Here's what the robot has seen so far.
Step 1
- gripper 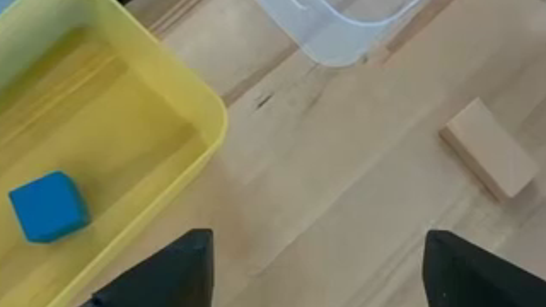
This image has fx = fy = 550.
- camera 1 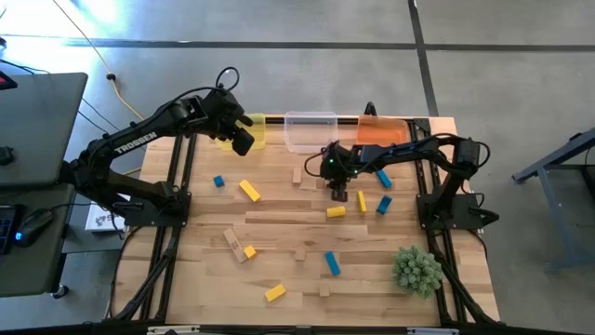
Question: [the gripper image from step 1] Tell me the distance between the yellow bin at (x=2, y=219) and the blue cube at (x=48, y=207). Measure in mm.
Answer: 45

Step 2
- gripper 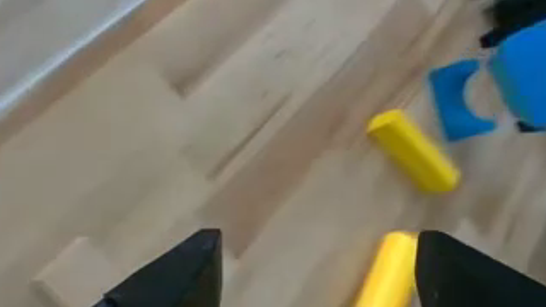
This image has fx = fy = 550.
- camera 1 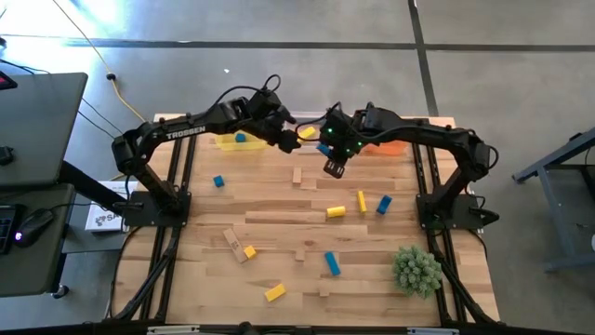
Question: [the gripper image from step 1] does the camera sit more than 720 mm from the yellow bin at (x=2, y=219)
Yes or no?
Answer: no

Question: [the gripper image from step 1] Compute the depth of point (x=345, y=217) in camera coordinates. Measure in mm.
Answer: 338

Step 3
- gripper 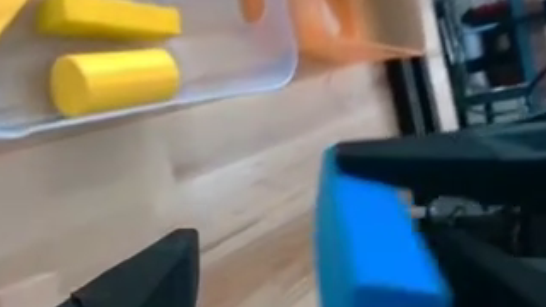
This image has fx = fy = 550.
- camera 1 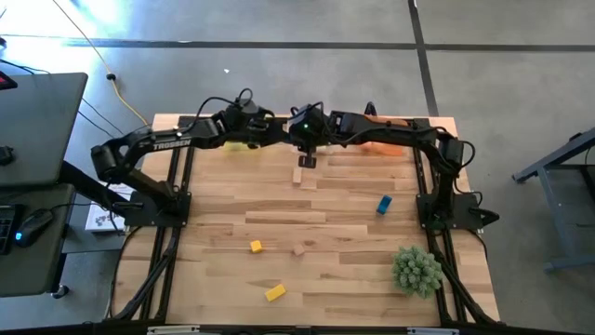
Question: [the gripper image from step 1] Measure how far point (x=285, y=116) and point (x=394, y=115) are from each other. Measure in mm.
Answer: 71

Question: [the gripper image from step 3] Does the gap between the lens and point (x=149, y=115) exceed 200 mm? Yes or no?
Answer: yes

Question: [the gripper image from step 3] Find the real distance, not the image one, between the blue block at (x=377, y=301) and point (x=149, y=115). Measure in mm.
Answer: 273

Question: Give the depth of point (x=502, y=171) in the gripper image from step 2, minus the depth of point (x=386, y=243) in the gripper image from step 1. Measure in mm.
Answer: 159

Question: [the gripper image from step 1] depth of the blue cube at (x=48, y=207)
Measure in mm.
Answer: 294

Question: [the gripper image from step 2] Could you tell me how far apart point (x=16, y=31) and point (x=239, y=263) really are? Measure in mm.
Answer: 175

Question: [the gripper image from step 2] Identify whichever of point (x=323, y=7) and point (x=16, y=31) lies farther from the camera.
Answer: point (x=323, y=7)

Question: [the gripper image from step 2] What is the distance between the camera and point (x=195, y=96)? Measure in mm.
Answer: 333

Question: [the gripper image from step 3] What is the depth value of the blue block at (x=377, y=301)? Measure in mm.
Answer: 76

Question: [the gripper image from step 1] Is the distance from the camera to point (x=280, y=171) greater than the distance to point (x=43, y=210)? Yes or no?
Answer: yes

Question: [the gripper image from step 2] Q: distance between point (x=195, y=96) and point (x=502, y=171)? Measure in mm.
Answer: 305

